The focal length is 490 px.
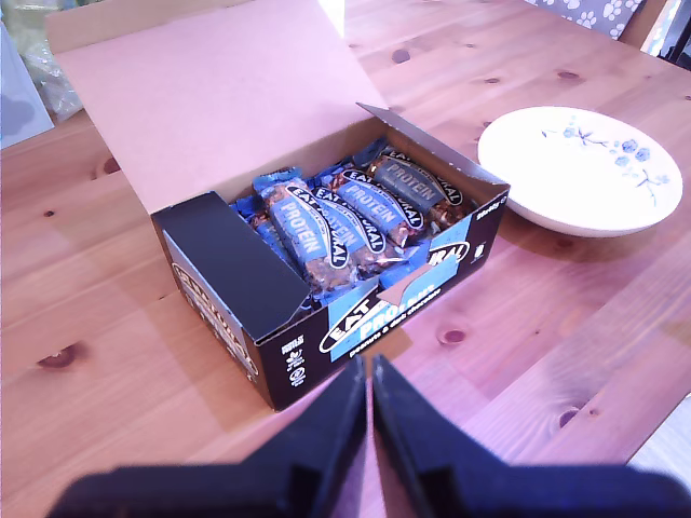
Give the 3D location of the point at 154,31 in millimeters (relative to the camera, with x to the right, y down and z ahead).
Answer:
(-156, -184, 387)

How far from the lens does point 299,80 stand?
16.95 inches

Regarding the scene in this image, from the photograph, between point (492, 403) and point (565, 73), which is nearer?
point (492, 403)

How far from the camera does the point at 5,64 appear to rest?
19.96 inches

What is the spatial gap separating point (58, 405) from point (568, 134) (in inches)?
21.51

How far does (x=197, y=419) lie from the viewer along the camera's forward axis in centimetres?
34.8

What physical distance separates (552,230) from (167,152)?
355 mm

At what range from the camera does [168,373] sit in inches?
14.59

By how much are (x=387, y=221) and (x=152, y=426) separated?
23.1 centimetres

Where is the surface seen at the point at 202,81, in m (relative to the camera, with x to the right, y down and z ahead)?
(-0.122, -0.149, 0.397)

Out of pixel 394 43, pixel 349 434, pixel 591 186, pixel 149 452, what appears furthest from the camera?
pixel 394 43

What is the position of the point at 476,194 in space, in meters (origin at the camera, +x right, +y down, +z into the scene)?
(0.103, -0.059, 0.407)

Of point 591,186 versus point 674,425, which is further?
point 591,186

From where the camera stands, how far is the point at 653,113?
62.2 centimetres

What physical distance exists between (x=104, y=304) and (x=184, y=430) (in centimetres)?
14.0

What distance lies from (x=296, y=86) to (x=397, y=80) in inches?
11.10

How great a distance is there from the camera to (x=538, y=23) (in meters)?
0.80

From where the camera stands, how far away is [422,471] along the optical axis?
0.247 ft

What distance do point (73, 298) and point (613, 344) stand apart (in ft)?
1.46

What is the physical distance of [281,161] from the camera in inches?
16.08

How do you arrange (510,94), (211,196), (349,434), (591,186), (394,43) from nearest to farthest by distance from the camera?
(349,434), (211,196), (591,186), (510,94), (394,43)

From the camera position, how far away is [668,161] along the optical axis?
0.49 m

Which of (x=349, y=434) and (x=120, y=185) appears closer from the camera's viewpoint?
(x=349, y=434)
